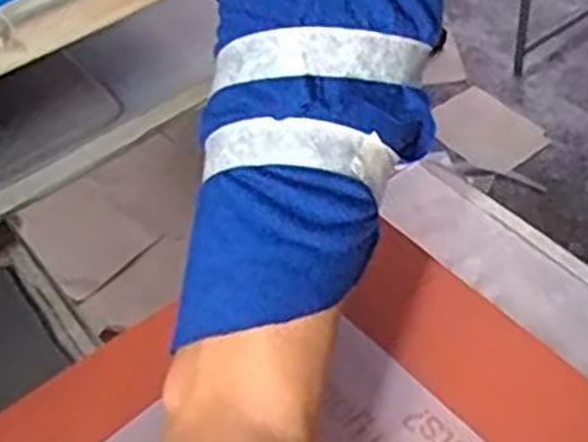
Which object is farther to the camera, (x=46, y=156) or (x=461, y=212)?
(x=46, y=156)

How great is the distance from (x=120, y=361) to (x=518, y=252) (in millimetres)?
202

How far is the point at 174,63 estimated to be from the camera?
0.551m

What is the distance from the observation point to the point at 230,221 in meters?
0.307

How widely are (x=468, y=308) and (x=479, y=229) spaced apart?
5.8cm

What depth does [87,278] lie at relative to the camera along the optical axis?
1595 mm

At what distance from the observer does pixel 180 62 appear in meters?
0.553

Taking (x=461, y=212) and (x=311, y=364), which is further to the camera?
(x=461, y=212)

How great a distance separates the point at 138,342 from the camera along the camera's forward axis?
394 millimetres

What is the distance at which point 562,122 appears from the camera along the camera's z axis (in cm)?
182.5

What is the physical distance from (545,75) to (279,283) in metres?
1.796

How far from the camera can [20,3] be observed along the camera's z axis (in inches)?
15.83

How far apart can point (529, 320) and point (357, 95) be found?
0.156m

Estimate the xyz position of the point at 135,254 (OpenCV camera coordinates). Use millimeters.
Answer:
(-306, 63, 1647)

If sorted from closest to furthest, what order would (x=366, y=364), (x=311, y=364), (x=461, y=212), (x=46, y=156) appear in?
(x=311, y=364)
(x=366, y=364)
(x=461, y=212)
(x=46, y=156)

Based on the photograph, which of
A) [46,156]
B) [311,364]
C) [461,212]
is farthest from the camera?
[46,156]

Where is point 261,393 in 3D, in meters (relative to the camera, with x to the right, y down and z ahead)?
(-0.011, 0.057, 0.291)

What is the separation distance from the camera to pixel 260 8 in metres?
0.311

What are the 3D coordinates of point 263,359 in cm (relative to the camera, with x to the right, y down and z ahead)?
(-1.0, 4.7, 29.3)

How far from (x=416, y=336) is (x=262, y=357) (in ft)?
0.378

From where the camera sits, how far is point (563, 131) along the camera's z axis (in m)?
1.813

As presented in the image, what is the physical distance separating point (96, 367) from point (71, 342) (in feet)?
0.460

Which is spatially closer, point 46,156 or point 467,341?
point 467,341
